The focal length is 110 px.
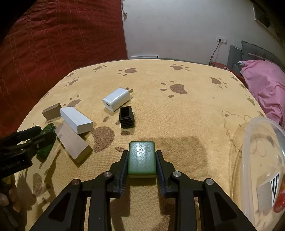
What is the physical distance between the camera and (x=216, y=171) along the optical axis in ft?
0.34

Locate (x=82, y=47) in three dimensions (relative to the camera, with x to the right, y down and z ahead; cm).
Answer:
(-39.6, -51.5, 50.6)

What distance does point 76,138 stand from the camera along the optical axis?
0.450ft

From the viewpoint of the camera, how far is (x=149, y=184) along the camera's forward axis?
4.21 inches

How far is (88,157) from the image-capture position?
133mm

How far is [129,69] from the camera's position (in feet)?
1.01

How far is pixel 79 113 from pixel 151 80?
0.18 m

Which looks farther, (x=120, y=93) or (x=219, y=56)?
(x=219, y=56)

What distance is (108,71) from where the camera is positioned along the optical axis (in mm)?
323

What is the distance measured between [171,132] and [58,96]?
35.4cm

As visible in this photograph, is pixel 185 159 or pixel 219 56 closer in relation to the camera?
pixel 185 159

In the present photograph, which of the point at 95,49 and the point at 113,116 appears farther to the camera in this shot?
the point at 95,49

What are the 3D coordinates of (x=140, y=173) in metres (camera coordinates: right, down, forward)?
(-0.002, 0.045, 0.095)

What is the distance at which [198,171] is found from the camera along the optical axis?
0.360 ft

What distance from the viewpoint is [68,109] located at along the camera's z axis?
0.568 ft

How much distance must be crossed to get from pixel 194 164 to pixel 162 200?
2.24 inches

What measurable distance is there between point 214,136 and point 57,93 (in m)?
0.45

